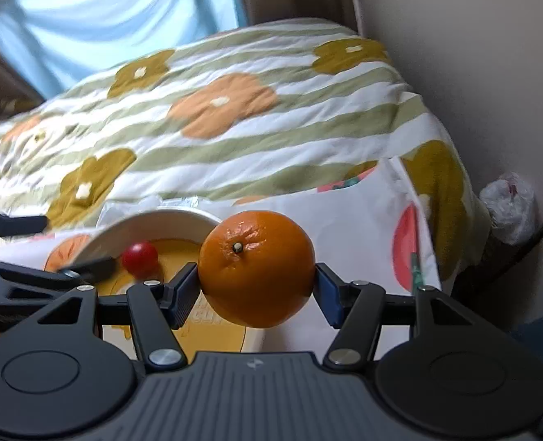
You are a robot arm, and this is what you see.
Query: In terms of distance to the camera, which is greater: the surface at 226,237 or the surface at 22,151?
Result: surface at 22,151
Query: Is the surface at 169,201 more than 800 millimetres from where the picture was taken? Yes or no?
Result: No
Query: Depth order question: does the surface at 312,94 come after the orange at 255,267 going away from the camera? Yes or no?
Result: Yes
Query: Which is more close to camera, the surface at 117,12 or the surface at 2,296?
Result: surface at 2,296
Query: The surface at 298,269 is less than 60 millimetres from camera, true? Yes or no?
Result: No
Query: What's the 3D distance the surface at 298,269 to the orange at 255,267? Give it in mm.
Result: 18
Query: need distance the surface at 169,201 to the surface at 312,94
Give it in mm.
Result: 422
